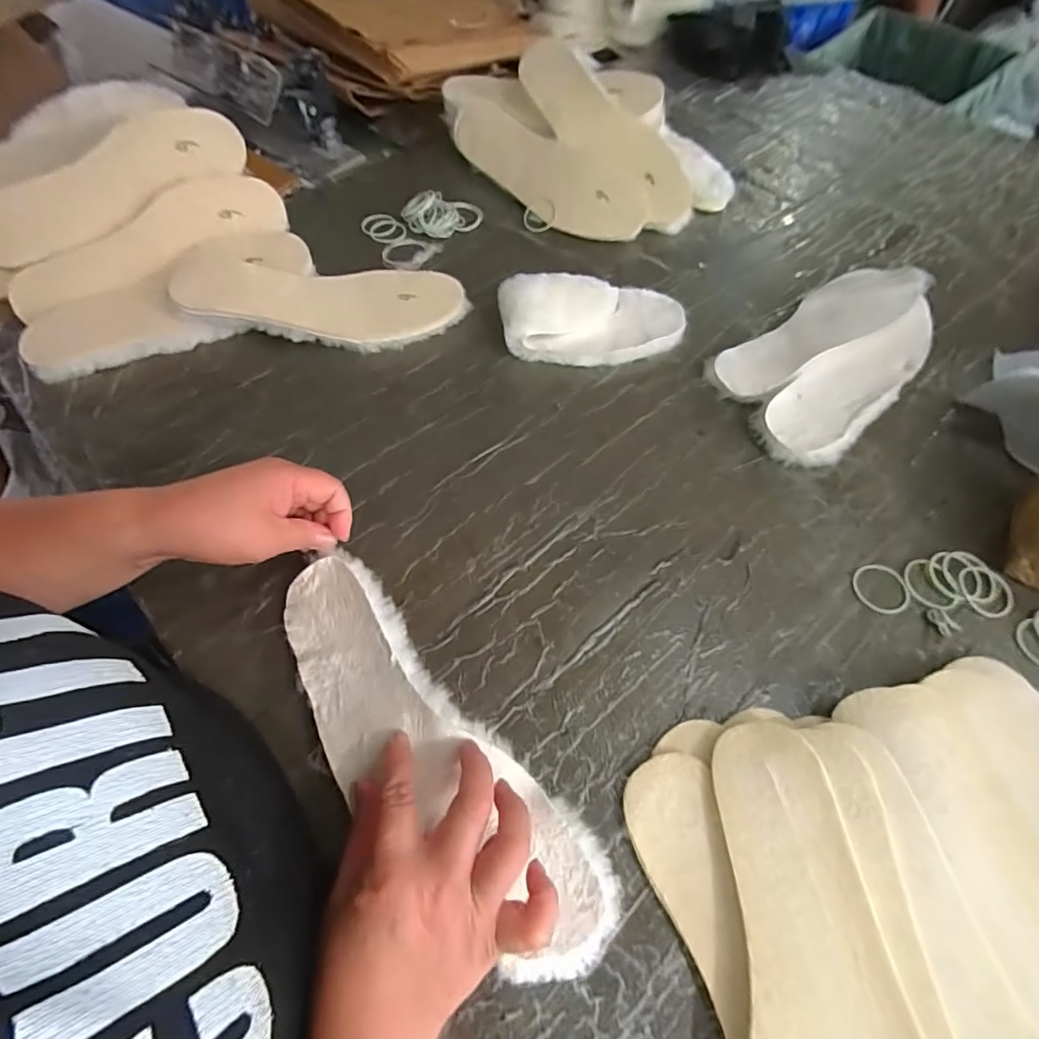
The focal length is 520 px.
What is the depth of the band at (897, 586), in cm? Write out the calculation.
Endpoints: (851, 589), (909, 589)
Real size ≈ 4.5 cm
Apparent size = 909 − 851 = 58 px
Distance = focal length × real size ÷ apparent size = 520 × 4.5 ÷ 58 = 40.3 cm
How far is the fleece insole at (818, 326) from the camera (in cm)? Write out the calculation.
Endpoints: (716, 388), (915, 269)
Real size ≈ 23.7 cm
Apparent size = √((915 − 716)² + (388 − 269)²) = 232 px
Distance = focal length × real size ÷ apparent size = 520 × 23.7 ÷ 232 = 53.1 cm
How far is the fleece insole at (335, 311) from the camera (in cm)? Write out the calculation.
Endpoints: (169, 296), (466, 313)
Real size ≈ 30.1 cm
Apparent size = √((466 − 169)² + (313 − 296)²) = 297 px
Distance = focal length × real size ÷ apparent size = 520 × 30.1 ÷ 297 = 52.7 cm
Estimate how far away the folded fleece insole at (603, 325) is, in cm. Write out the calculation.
Endpoints: (500, 319), (687, 319)
Real size ≈ 19.0 cm
Apparent size = 687 − 500 = 187 px
Distance = focal length × real size ÷ apparent size = 520 × 19.0 ÷ 187 = 52.8 cm
